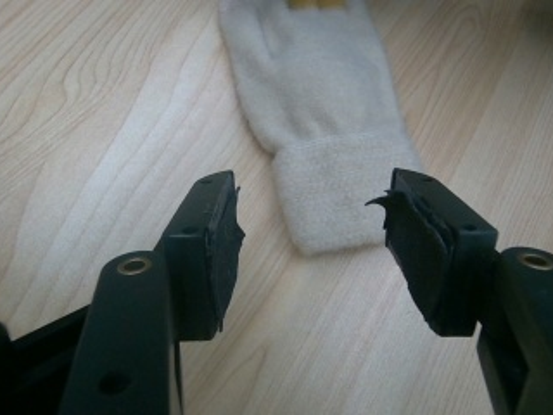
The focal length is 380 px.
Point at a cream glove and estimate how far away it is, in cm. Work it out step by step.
Position in the image: (308, 56)
Edges: (256, 136), (393, 92)
Size in pixels = √((393 − 256)² + (136 − 92)²) = 144 px
Actual size ≈ 7.8 cm
Distance = focal length × actual size ÷ size in pixels = 380 × 7.8 ÷ 144 = 20.6 cm
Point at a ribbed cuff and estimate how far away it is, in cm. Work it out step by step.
Position in the image: (332, 172)
Edges: (342, 137), (360, 245)
Size in pixels = √((360 − 342)² + (245 − 137)²) = 109 px
Actual size ≈ 5.2 cm
Distance = focal length × actual size ÷ size in pixels = 380 × 5.2 ÷ 109 = 18.1 cm
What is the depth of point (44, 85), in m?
0.191
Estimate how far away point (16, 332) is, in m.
0.153
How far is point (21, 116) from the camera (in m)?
0.184
